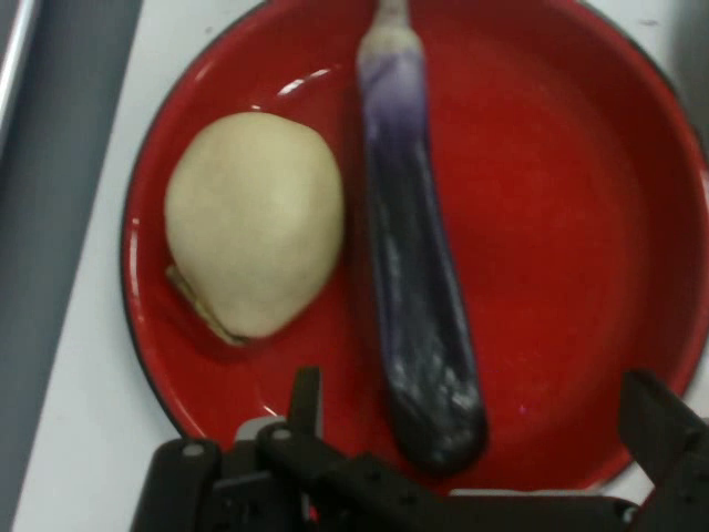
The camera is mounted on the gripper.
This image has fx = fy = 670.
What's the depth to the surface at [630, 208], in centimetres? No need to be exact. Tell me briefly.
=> I'd estimate 29 centimeters.
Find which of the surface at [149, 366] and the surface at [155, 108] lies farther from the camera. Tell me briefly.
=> It's the surface at [155, 108].
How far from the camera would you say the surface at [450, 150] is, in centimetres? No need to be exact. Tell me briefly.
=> That's 31 centimeters.
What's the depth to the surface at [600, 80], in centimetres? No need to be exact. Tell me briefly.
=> The surface at [600, 80] sits about 29 centimeters away.
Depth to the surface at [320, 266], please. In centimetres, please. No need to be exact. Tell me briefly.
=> 27 centimeters from the camera.
